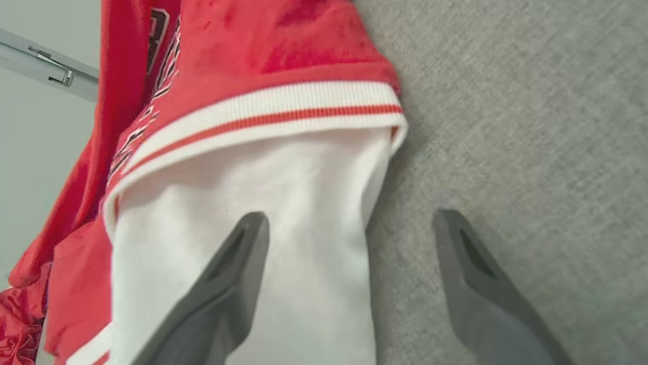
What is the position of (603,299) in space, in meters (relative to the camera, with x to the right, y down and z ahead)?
(0.055, 0.023, 0.080)

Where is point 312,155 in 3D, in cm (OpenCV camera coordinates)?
(-0.3, -0.7, 11.5)

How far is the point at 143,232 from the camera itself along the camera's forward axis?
116 mm

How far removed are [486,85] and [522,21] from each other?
1.7cm

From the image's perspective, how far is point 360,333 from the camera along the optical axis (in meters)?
0.114

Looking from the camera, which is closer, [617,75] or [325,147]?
[617,75]

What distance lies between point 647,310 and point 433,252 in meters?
0.046

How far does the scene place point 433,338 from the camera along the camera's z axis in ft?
0.344

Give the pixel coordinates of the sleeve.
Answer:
[268, 243]

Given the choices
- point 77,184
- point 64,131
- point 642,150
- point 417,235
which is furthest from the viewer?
point 64,131

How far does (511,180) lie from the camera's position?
96 mm

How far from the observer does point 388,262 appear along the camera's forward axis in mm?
117

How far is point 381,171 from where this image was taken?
115mm

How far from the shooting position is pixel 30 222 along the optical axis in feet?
3.179

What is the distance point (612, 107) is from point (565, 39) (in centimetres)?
1.9

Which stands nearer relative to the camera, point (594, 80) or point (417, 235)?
point (594, 80)

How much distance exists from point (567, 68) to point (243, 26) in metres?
0.090

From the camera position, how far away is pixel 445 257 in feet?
0.297
